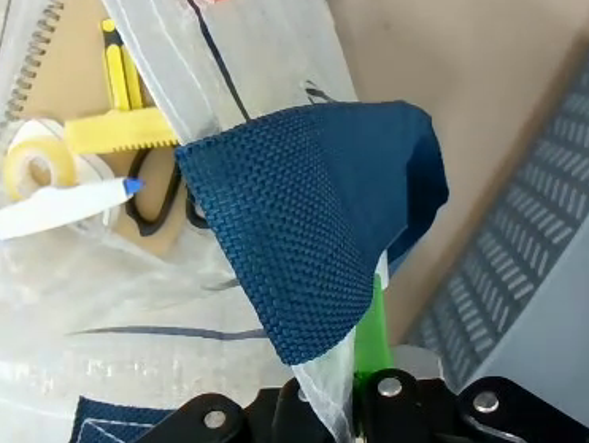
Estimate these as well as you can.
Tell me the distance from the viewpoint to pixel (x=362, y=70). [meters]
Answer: 0.352 m, roughly.
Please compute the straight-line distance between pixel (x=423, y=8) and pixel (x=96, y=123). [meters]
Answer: 0.214 m
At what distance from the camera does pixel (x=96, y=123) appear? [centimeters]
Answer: Approximately 32.8 cm.
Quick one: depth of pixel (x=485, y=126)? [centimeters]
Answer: I'd estimate 36.1 cm.
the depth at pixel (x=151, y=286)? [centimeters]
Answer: Roughly 38.0 cm from the viewpoint.
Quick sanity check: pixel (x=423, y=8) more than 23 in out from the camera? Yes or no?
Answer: No
